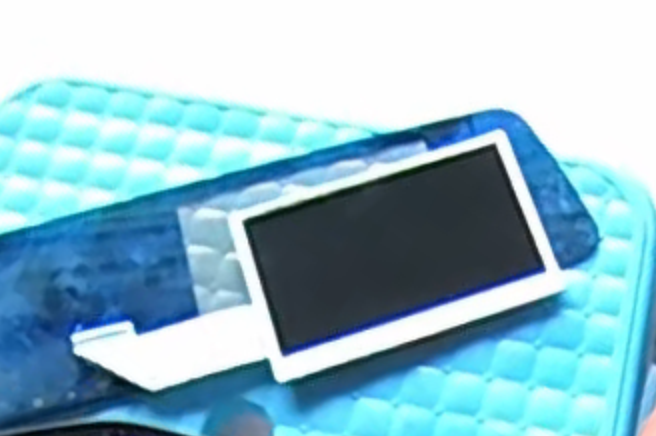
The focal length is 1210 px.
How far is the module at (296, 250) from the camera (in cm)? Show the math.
Endpoints: (75, 354), (539, 210)
True span ≈ 17.5 cm
Span in the image = √((539 - 75)² + (354 - 210)²) = 486 px
Depth = focal length × true span / span in the image = 1210 × 17.5 / 486 = 43.6 cm
